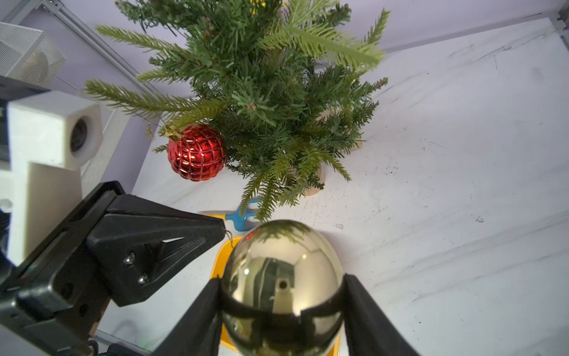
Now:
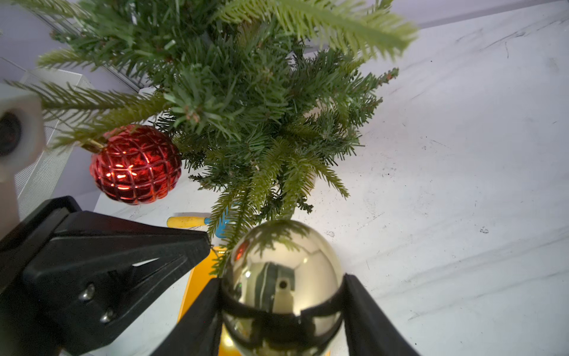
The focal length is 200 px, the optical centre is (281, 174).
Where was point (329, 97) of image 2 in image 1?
[336, 101]
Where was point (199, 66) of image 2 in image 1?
[249, 78]
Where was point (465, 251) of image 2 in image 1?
[463, 238]
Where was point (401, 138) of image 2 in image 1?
[402, 140]
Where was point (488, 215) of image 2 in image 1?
[483, 206]
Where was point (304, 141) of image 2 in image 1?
[316, 136]
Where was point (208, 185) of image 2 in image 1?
[242, 169]
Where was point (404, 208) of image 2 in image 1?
[406, 201]
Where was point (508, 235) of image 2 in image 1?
[502, 223]
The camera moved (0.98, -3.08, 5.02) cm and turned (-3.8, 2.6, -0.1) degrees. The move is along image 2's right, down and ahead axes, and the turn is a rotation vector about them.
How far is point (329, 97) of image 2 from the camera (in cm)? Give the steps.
Match in image 1: (336, 101)
Lens distortion: small
Without the rotation = (336, 101) rotated by (3.8, -2.6, 0.1) degrees = (328, 87)
Parallax in y = 87 − 97 = -10 px
Pixels from centre = 87 − 174 = -87 px
Depth = (focal length × move down − pixels from centre × move ahead) / parallax = (200 × (-3.08) − (-87) × 5.02) / (-10) = (-616 − (-436.74)) / (-10) = -179.26 / (-10) = 17.9 cm
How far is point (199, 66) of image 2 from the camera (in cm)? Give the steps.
Match in image 1: (249, 78)
Lens distortion: small, but non-square pixels can throw off triangulation
Depth ≈ 10.4 cm
